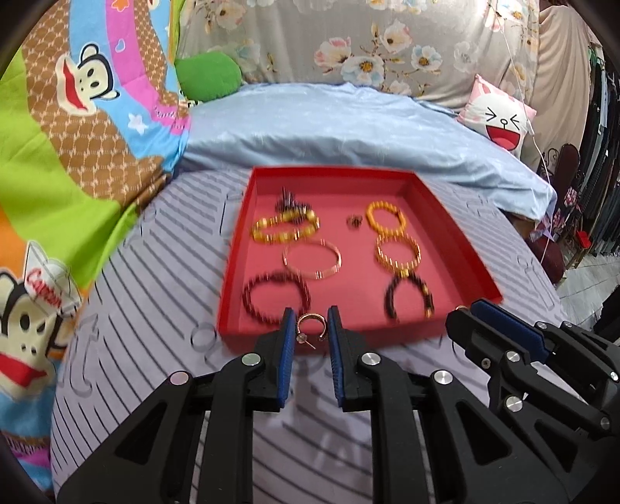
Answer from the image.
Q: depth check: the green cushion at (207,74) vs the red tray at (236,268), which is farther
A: the green cushion
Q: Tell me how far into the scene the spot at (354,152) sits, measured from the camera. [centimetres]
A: 46.7 centimetres
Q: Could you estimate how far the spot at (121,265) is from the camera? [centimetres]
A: 23.3 centimetres
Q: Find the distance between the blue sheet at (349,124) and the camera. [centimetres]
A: 53.3 centimetres
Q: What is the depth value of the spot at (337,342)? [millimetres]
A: 89 millimetres
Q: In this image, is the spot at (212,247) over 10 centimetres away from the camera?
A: yes
